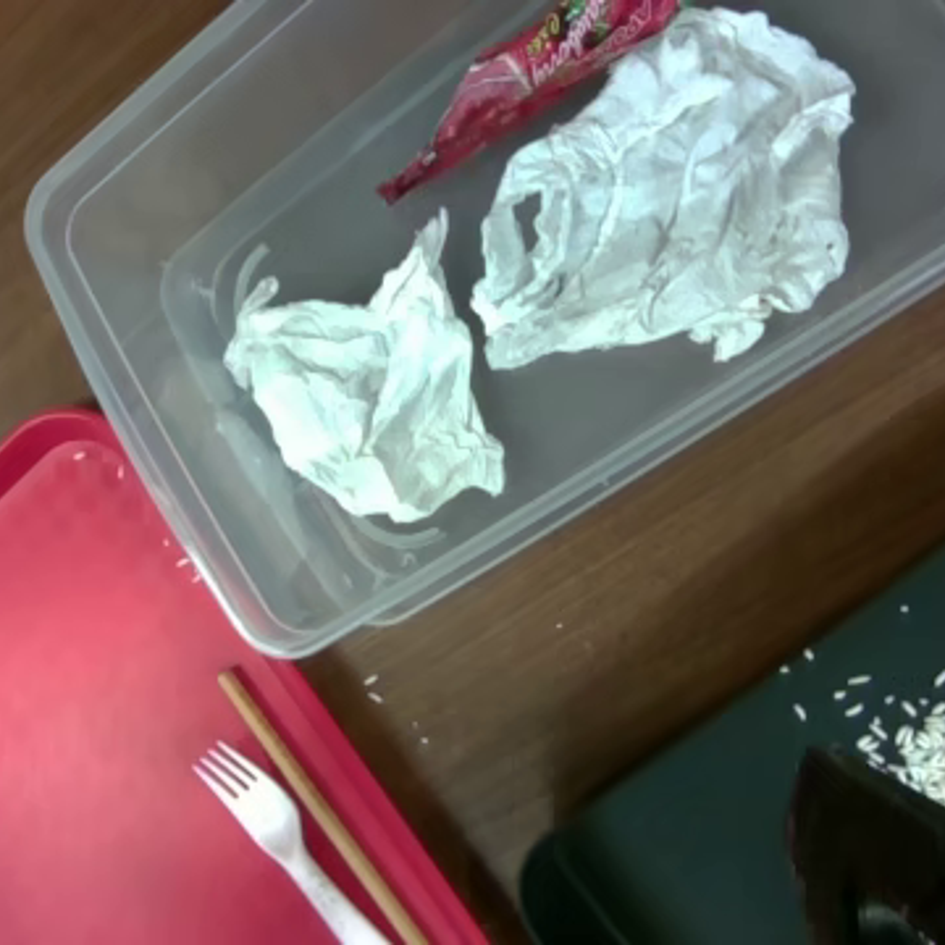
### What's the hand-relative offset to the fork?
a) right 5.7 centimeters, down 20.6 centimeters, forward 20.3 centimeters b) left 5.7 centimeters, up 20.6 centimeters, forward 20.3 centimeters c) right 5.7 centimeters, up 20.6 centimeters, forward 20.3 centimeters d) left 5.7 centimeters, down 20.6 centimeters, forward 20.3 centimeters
d

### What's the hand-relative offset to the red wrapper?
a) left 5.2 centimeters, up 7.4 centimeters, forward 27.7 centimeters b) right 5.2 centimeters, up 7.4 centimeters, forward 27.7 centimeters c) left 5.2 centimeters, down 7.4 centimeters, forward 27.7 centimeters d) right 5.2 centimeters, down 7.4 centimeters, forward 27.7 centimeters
b

